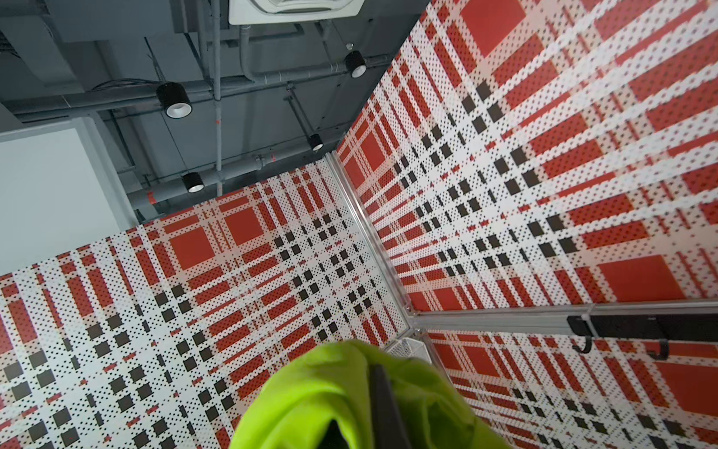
Query: For the point at (275, 315) and the point at (511, 208), which is farther from the camera? Use a full sentence.
Result: Looking at the point at (275, 315) and the point at (511, 208), the one further back is the point at (275, 315).
Query: Depth of the point at (206, 253) from the viewer? [m] Use a full sentence.
Result: The distance from the camera to the point at (206, 253) is 0.664 m.
Query: Taking the point at (689, 74) as the closer one, how much farther is the point at (88, 311)? [m] Use a full sentence.
Result: The point at (88, 311) is more remote from the camera than the point at (689, 74) by 0.307 m.
